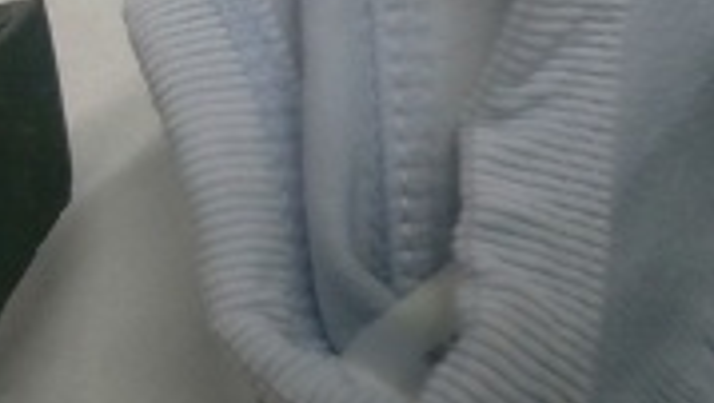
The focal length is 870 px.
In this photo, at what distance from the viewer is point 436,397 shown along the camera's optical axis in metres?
0.062

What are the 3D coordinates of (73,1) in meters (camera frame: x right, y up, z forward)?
(-0.040, 0.028, 0.121)

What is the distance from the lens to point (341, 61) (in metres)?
0.073

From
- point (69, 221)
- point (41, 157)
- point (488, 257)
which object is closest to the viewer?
point (488, 257)

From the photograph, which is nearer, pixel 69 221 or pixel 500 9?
pixel 500 9

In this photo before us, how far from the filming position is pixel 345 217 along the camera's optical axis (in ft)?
0.234

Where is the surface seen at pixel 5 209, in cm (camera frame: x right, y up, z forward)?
(-3.5, -0.1, 8.6)

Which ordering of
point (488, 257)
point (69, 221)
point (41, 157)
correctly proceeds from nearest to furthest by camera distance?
point (488, 257) → point (41, 157) → point (69, 221)

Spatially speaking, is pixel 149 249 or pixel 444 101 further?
pixel 149 249

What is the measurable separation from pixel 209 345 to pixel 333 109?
5.1cm

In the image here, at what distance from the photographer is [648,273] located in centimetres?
7.7

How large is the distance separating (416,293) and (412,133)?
1.3 centimetres

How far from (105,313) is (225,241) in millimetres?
46

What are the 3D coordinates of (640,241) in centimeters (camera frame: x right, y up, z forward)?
(2.5, -0.3, 7.6)

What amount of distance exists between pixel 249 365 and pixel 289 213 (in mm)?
13

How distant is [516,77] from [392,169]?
0.012 meters

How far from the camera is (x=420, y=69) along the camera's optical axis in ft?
0.234

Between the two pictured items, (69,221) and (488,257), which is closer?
(488,257)

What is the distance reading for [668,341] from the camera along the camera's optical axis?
7.8 cm

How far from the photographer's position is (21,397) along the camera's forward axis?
4.18 inches

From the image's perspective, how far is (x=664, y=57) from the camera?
0.076 meters

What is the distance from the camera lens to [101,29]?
121 millimetres

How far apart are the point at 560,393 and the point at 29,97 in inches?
2.34
